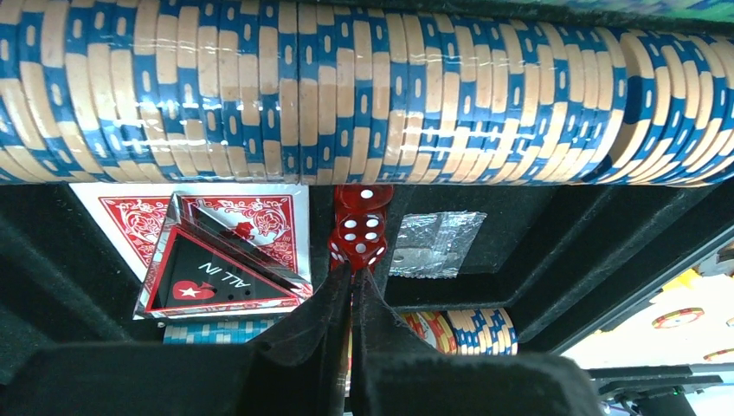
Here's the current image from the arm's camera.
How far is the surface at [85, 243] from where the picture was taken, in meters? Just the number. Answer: 0.117
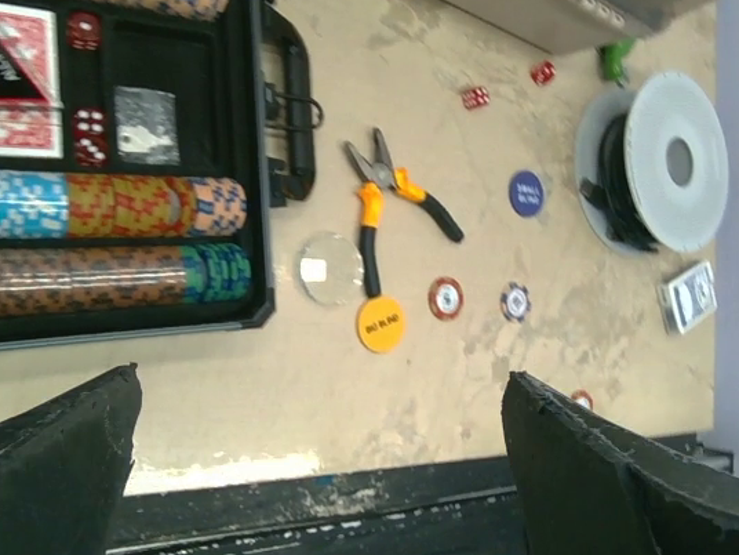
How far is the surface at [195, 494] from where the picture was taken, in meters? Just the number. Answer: 0.421
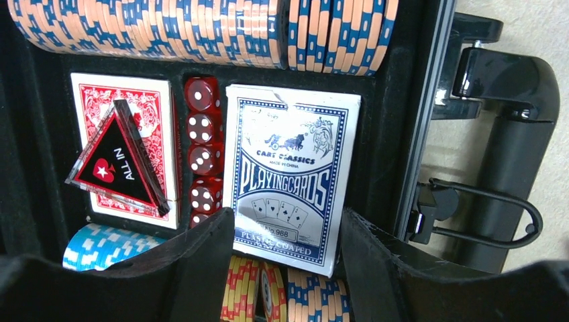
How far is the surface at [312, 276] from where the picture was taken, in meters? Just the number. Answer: 0.163
